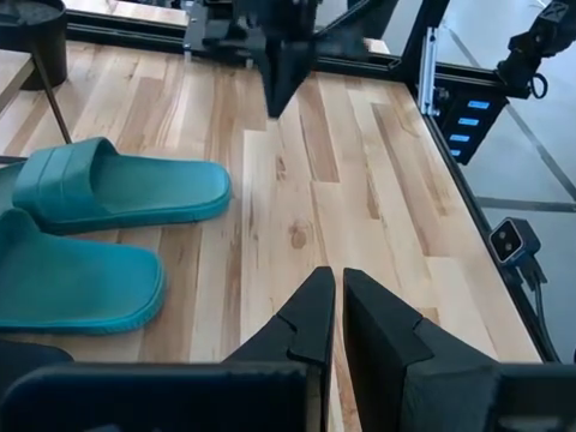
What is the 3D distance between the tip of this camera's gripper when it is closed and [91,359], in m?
0.32

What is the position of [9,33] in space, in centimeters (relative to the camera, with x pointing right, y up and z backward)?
(-33.6, 22.0, -48.5)

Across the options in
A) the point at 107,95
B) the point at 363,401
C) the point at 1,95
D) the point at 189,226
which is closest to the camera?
the point at 363,401

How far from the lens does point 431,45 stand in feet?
2.35

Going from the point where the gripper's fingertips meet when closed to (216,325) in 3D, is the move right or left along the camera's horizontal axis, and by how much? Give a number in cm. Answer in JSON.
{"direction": "left", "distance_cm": 8.6}

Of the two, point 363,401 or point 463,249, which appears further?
point 463,249

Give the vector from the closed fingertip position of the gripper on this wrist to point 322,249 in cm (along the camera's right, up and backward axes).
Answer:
(2.5, -2.0, -35.7)

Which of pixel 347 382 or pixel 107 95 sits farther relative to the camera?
pixel 107 95

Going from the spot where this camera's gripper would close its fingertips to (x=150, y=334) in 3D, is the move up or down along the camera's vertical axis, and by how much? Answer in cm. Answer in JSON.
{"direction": "down", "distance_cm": 9.2}

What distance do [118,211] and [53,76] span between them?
0.29 m

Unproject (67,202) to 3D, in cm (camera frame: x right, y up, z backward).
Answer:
(-22.1, 1.4, -40.1)

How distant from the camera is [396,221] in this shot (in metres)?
0.51

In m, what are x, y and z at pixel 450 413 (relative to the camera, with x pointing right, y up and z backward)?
(0.019, -0.024, -0.045)

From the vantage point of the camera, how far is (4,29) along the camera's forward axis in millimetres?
480

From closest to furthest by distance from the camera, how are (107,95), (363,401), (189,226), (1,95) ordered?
1. (363,401)
2. (1,95)
3. (189,226)
4. (107,95)

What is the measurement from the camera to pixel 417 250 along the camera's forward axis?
1.591 feet

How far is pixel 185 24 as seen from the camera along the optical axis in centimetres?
76.4

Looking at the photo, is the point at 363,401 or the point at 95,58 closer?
the point at 363,401

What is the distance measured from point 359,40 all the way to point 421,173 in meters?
0.25

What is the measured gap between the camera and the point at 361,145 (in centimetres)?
61.3

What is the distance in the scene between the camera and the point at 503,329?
0.43 m

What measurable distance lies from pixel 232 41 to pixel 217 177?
0.34m

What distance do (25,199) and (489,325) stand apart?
509 mm

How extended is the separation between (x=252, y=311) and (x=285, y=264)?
0.07 metres

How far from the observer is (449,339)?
0.07m

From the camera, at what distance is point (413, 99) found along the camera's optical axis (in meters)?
0.74

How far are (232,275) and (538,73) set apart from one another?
2.553 ft
